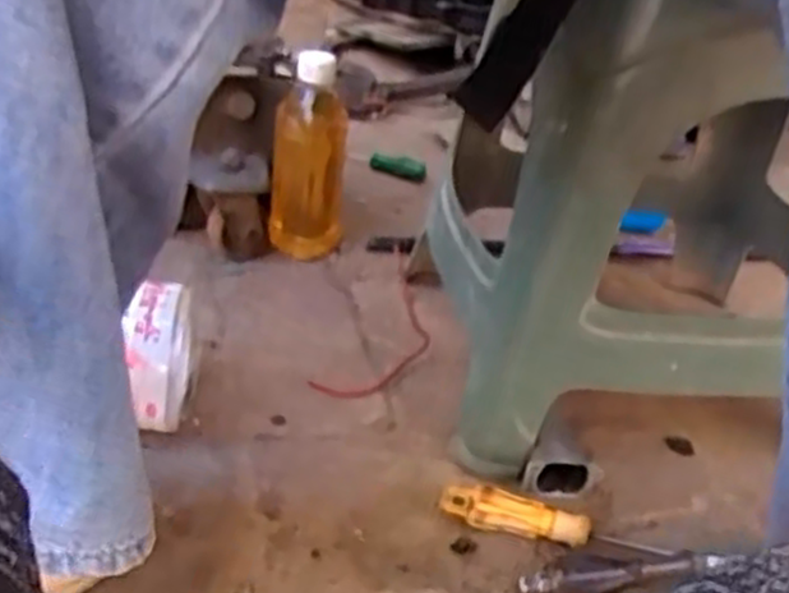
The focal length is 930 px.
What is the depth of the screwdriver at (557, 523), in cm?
60.3
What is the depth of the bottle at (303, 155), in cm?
85.3
